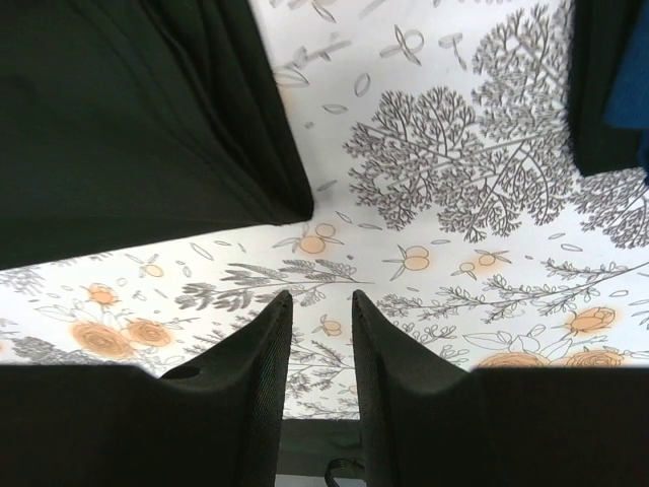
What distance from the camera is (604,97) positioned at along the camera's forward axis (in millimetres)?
111

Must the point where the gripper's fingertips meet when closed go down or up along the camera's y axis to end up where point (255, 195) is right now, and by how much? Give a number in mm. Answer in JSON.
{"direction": "up", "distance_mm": 39}

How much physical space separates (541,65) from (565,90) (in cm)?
1.2

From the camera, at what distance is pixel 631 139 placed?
0.388 ft

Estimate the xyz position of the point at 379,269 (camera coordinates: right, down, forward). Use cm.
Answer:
(2.6, 1.0, 18.7)

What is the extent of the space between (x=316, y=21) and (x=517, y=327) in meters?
0.170

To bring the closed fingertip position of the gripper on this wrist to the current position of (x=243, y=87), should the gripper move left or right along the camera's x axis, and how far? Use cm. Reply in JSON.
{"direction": "left", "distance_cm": 2.5}

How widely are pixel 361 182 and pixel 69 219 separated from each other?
0.447 feet

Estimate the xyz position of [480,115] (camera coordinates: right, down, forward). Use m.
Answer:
(0.052, -0.044, 0.132)

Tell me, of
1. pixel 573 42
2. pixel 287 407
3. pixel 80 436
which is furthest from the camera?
pixel 287 407

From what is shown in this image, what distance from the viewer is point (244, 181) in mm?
145

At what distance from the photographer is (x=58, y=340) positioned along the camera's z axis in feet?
0.899

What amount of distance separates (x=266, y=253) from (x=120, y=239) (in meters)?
0.072

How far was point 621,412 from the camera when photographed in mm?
32

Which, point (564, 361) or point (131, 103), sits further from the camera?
point (564, 361)

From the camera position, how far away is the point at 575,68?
0.382 ft

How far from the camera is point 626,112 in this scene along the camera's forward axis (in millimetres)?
107

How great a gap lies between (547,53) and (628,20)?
2.2cm

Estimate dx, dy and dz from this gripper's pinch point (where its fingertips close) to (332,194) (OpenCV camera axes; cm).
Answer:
(0.4, -4.1, 1.2)

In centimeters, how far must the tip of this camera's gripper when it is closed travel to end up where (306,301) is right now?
6.2

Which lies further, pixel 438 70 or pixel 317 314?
pixel 317 314

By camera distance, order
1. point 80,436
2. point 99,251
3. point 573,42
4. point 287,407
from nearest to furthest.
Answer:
point 80,436, point 573,42, point 99,251, point 287,407

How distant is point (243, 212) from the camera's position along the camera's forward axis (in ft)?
0.529

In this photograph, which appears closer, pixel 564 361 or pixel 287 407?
pixel 564 361

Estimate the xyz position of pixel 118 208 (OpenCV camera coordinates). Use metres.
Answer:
(-0.091, -0.017, 0.173)

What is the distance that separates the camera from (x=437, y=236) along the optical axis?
16.9cm

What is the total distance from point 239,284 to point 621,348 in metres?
0.200
